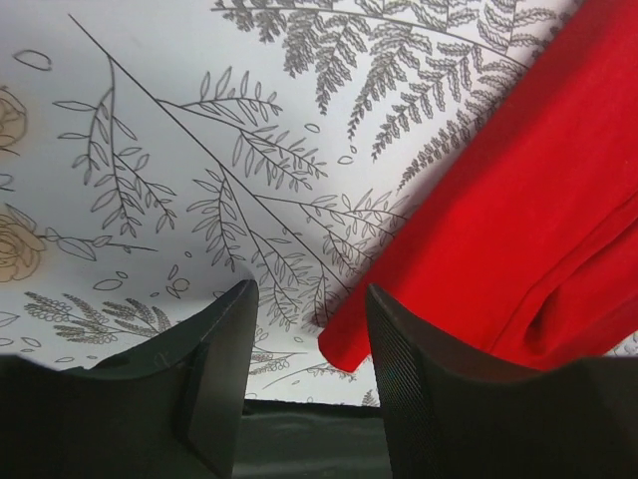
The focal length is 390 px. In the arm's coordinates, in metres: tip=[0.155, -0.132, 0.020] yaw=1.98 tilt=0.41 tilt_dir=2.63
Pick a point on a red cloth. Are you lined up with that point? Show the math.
Red cloth: pixel (514, 258)
Spot straight below the gripper: (301, 276)
Gap right in the picture: about 0.097 m
Gap up in the picture: about -0.007 m (measured in the arm's xy plane; from this camera angle, the point appears above the landing spot)
Picture right, in the arm's axes = (cos(yaw), sin(yaw)) = (cos(1.98), sin(1.98)) = (-0.398, 0.917)
Picture up, in the arm's axes = (-sin(yaw), cos(yaw)) = (-0.917, -0.398)
Move = gap right * picture right + gap up * picture up = 0.097 * (-0.398, 0.917) + (-0.007) * (-0.917, -0.398) = (-0.032, 0.092) m
New position = tip + move = (0.155, -0.132) + (-0.032, 0.092) = (0.123, -0.040) m
Length of the move = sqrt((-0.032)^2 + 0.092^2) = 0.097 m
Lined up (within 0.02 m)? 0.097 >= 0.02, so no
